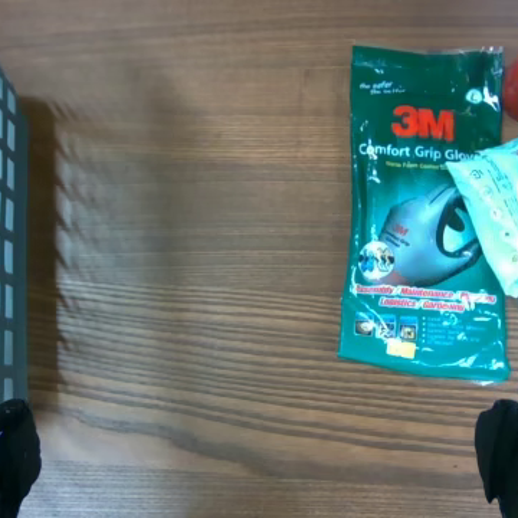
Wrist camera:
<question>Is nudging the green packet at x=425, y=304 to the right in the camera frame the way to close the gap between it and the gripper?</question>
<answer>No</answer>
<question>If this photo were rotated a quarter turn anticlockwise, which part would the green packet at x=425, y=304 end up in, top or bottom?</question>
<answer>Top</answer>
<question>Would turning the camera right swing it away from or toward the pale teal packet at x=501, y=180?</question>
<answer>Toward</answer>
